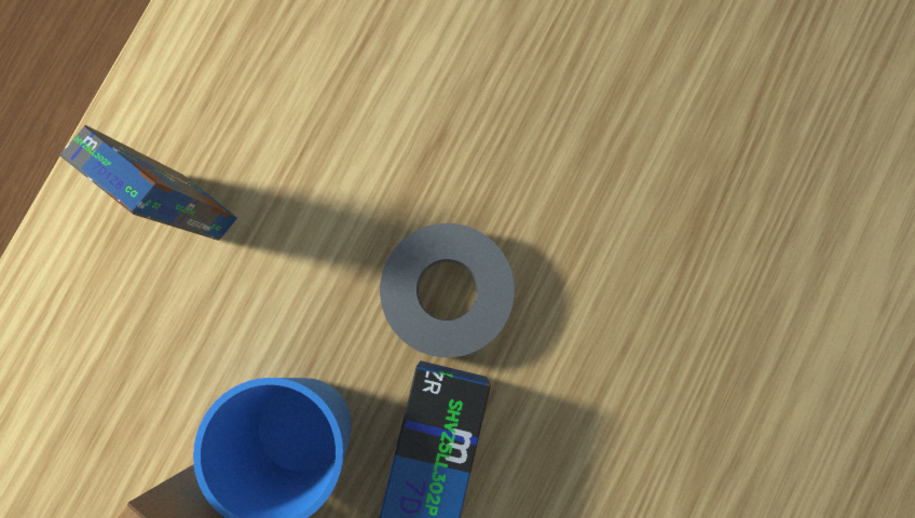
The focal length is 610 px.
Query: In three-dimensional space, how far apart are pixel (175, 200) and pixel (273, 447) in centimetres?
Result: 14.0
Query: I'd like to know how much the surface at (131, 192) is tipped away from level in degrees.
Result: 0
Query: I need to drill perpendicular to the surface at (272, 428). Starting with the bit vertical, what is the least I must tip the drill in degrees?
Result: 0
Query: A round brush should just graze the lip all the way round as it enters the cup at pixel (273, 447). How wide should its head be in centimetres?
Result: 5.9
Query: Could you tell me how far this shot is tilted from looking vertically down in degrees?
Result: 5
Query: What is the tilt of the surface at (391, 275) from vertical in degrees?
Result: 90
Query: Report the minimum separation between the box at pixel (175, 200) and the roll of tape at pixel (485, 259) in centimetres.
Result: 8.8
